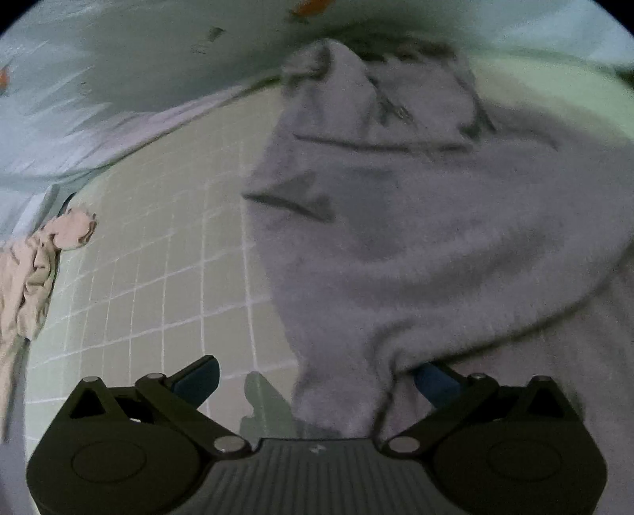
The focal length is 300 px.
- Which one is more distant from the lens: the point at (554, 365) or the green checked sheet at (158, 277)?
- The green checked sheet at (158, 277).
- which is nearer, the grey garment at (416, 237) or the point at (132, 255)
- The grey garment at (416, 237).
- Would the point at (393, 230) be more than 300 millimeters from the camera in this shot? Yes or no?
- No.
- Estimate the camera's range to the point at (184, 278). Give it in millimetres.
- 219 millimeters.
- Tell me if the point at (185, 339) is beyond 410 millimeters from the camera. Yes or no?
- No.
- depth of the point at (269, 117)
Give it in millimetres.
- 319 millimeters.
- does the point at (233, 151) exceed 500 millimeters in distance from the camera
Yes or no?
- No.
